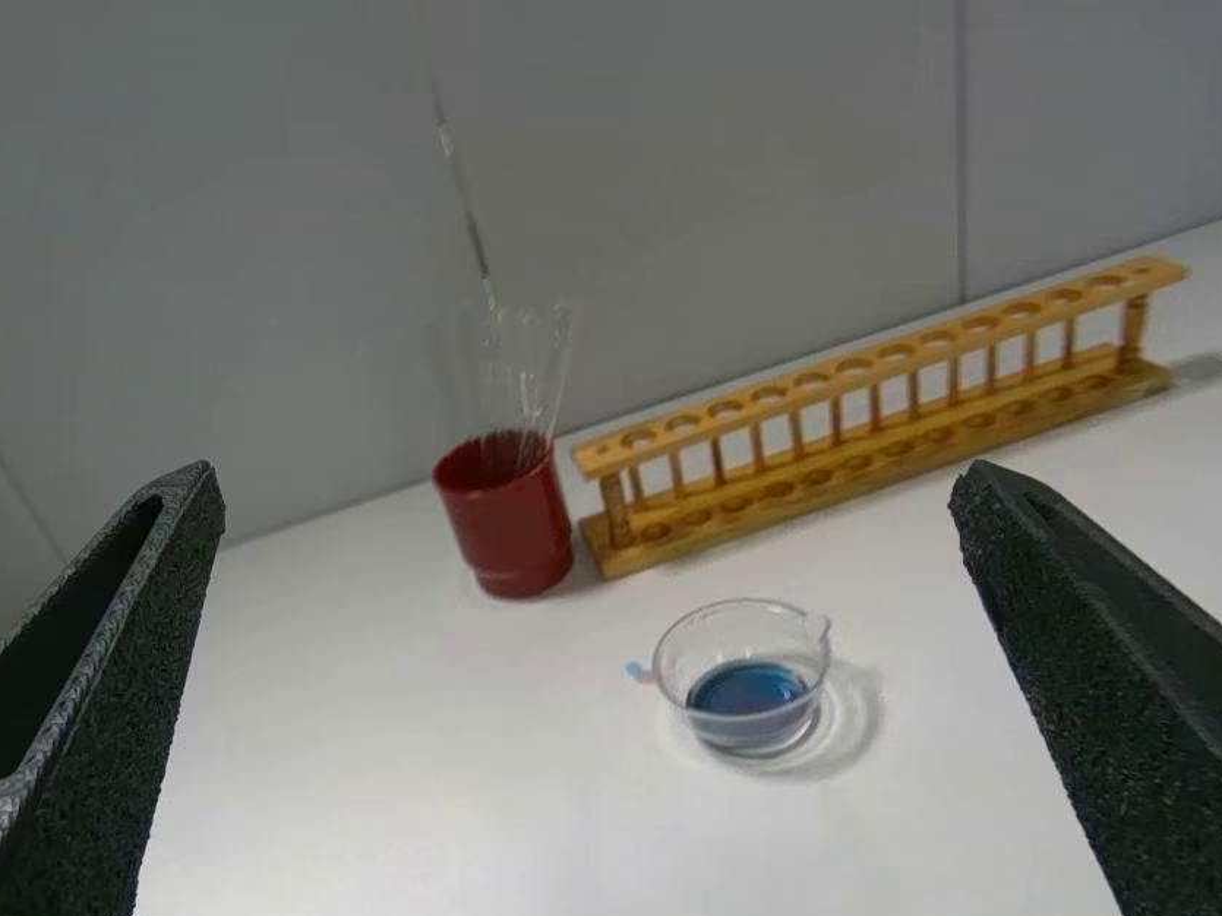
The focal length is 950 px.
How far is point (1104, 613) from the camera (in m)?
0.092
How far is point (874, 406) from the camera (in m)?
0.637
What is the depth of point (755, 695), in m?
0.493
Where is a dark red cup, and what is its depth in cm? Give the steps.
Position in the image: (502, 499)
Edge pixels: (484, 437), (530, 594)
Apparent size = sqrt((530 - 484)^2 + (594 - 437)^2) = 164 px
Real size: about 11.0 cm
Depth = focal length * real size / apparent size = 950 * 11.0 / 164 = 63.7 cm
